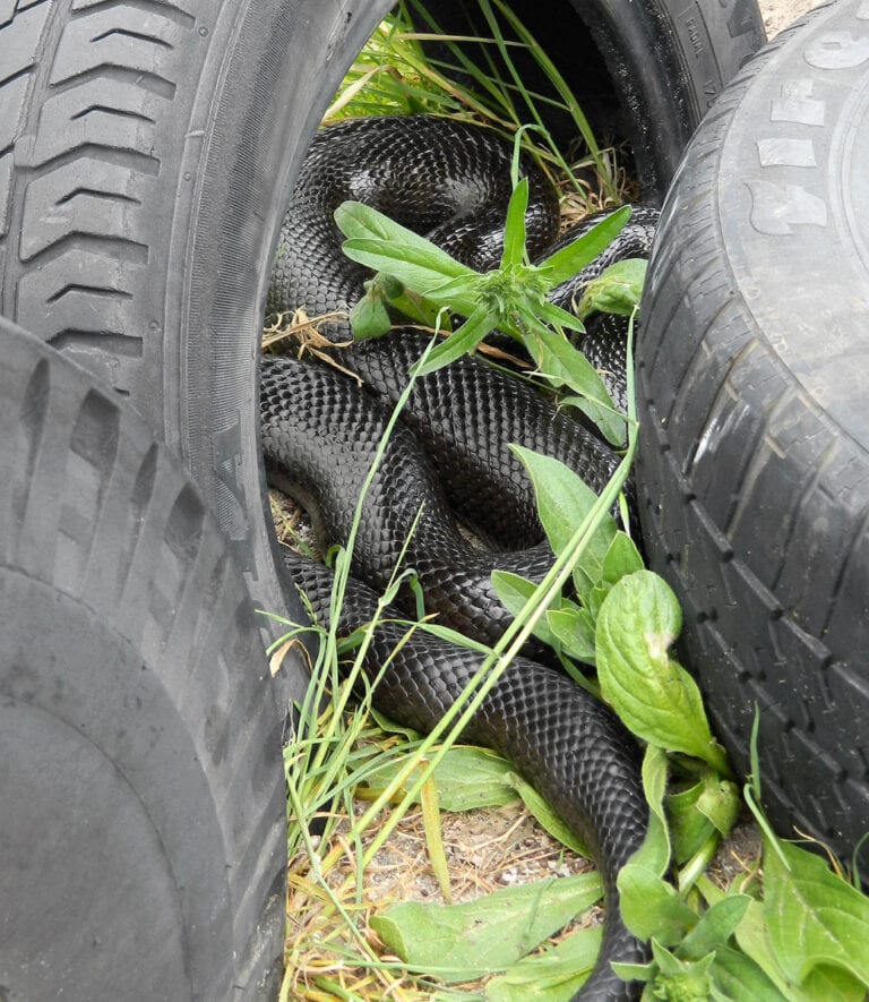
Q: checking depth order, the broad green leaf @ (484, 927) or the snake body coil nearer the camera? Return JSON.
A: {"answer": "broad green leaf"}
